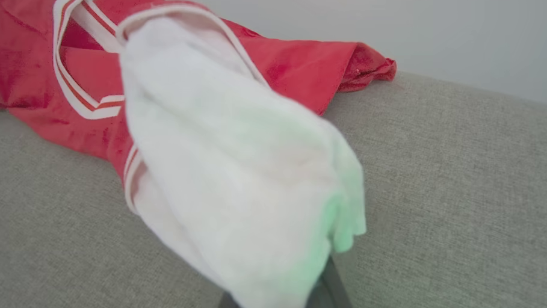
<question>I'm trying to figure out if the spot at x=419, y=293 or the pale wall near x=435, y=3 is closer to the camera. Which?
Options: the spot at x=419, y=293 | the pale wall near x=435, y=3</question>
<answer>the spot at x=419, y=293</answer>
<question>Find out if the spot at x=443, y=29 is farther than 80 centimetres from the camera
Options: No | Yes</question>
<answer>No</answer>
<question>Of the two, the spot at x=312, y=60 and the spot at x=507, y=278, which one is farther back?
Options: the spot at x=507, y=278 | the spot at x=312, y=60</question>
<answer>the spot at x=312, y=60</answer>
